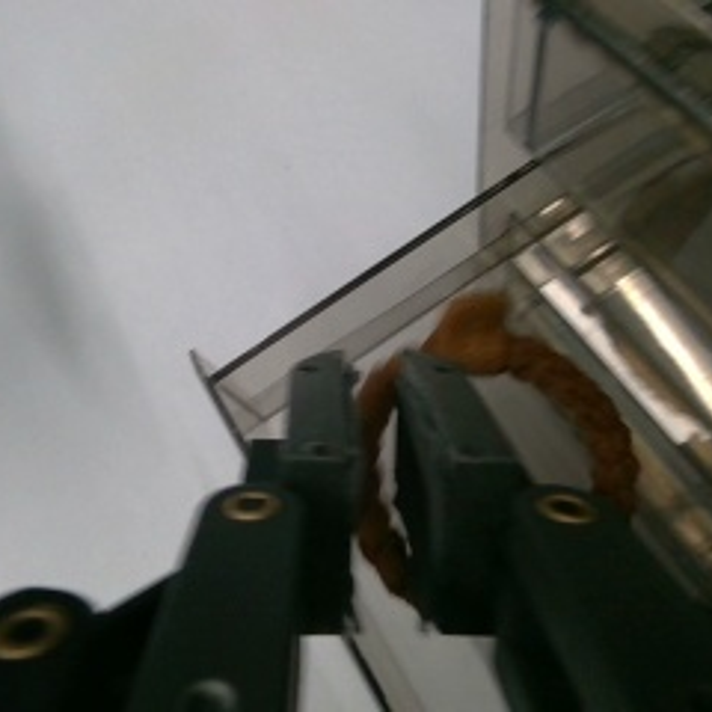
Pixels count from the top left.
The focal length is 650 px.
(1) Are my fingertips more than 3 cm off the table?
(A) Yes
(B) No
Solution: A
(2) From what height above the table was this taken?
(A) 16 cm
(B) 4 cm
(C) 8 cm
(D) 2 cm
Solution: A
